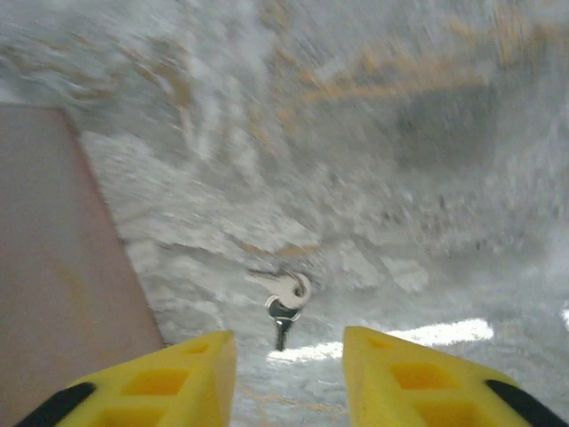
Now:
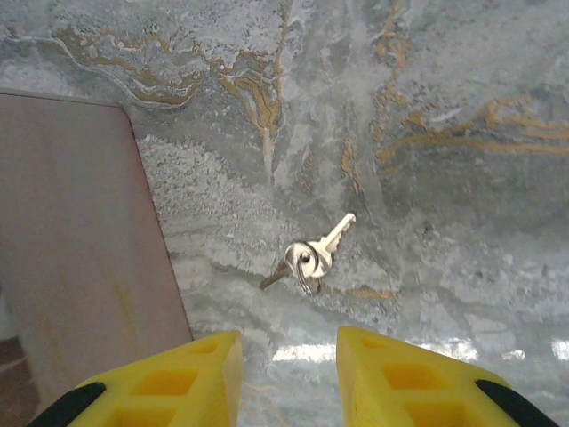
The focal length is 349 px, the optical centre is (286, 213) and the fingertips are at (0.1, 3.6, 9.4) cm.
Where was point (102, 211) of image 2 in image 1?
[43, 203]
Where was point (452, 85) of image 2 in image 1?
[330, 37]
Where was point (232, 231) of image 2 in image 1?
[171, 210]
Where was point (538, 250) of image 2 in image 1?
[432, 184]
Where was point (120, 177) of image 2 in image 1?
[63, 172]
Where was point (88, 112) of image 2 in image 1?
[27, 116]
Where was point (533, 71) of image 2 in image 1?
[396, 12]
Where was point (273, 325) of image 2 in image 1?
[219, 294]
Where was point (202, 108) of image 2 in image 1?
[128, 98]
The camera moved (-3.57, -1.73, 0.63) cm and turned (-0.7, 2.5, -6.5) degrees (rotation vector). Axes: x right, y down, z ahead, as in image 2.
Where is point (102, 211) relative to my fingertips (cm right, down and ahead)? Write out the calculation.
In image 1: (43, 203)
Lens distortion: small
Corrected for the turn = (43, 203) rotated by (0.7, -2.5, 6.5) degrees = (23, 169)
Shift in x = 23 - 102 = -79 px
Pixels from centre = 23 - 286 = -263 px
Depth = (focal length · move right - pixels from centre · move ahead) / shift = (349 · (-3.57) - (-263) · 0.63) / (-79) = (-1245.93 - (-165.69)) / (-79) = -1080.24 / (-79) = 13.7 cm
Right of the camera = (x - centre x) · depth / focal length = (102 - 286) · 13.7 / 349 = -7.2 cm
Down from the camera = (y - centre y) · depth / focal length = (211 - 213) · 13.7 / 349 = -0.1 cm
From the fingertips = (right, down, depth) - fingertips = (-7.2, -0.1, 13.7) - (0.1, 3.6, 9.4) = (-7.3, -3.7, 4.3) cm
Between the fingers? no
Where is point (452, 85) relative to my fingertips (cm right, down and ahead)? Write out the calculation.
In image 1: (330, 37)
Lens distortion: small
Corrected for the turn = (330, 37) rotated by (0.7, -2.5, 6.5) degrees = (335, 38)
Shift in x = 335 - 452 = -117 px
Pixels from centre = 335 - 286 = 49 px
Depth = (focal length · move right - pixels from centre · move ahead) / shift = (349 · (-3.57) - 49 · 0.63) / (-117) = (-1245.93 - 30.87) / (-117) = -1276.8 / (-117) = 10.9 cm
Right of the camera = (x - centre x) · depth / focal length = (452 - 286) · 10.9 / 349 = 5.2 cm
Down from the camera = (y - centre y) · depth / focal length = (85 - 213) · 10.9 / 349 = -4.0 cm
From the fingertips = (right, down, depth) - fingertips = (5.2, -4.0, 10.9) - (0.1, 3.6, 9.4) = (5.1, -7.6, 1.5) cm
Between the fingers? no
